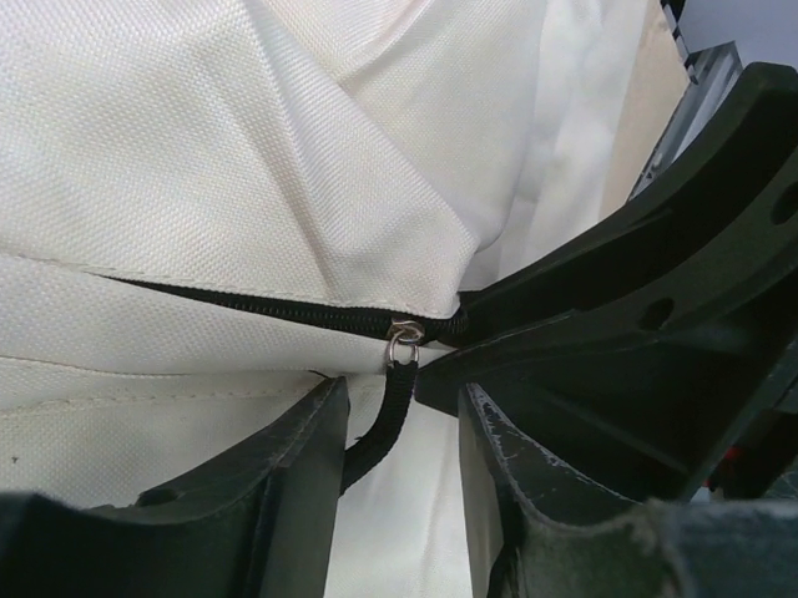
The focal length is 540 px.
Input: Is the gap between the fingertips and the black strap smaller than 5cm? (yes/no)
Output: yes
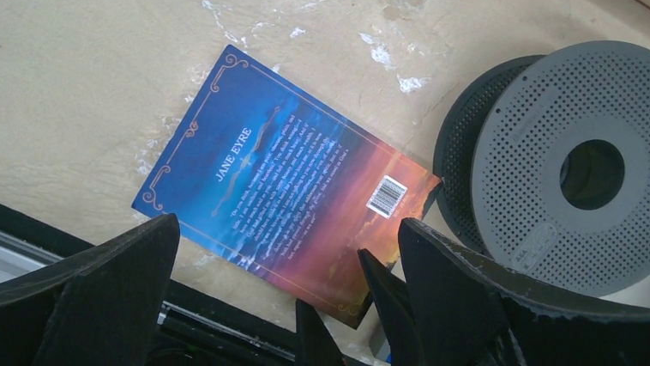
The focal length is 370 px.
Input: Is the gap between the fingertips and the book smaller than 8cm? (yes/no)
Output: no
